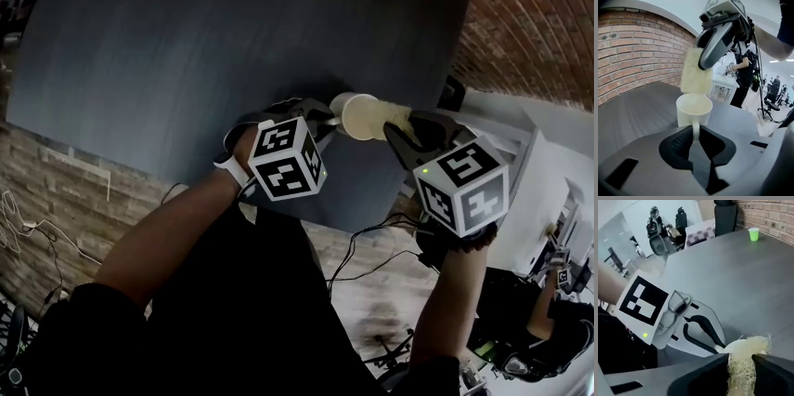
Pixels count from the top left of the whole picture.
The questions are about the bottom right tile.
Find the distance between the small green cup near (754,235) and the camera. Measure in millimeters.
Around 588 mm.
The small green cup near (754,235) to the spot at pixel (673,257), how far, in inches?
Roughly 26 in in a straight line.
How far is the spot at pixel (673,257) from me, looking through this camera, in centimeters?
90 cm or so.
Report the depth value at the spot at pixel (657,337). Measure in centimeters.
It's roughly 18 cm from the lens.
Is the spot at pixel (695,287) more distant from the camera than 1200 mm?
No
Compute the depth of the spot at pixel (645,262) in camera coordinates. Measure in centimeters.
Its depth is about 395 cm.
